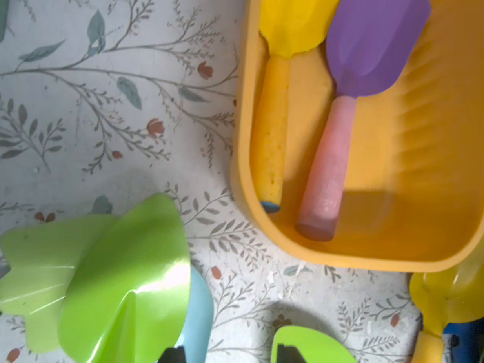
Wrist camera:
Q: Is the pink handle inside the sphere of radius 5cm centered on the gripper fingertips? Return a boolean.
A: False
Q: Tell me: right or left, which way does the purple shovel have to move to be centred across the width of the photo?
A: left
Q: To increase the distance from the purple shovel, which vertical direction in the image should the gripper take?
A: down
